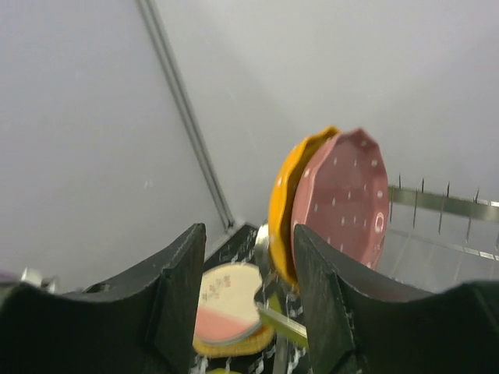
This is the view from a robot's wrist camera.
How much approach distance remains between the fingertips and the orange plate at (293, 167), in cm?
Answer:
Close to 12.1 cm.
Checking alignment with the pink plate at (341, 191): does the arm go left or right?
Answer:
My answer: right.
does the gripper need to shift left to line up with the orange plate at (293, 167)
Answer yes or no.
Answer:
No
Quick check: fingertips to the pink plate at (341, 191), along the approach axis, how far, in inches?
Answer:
4.8 in more.
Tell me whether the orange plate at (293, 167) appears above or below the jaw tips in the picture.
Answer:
In the picture, the orange plate at (293, 167) is above the jaw tips.
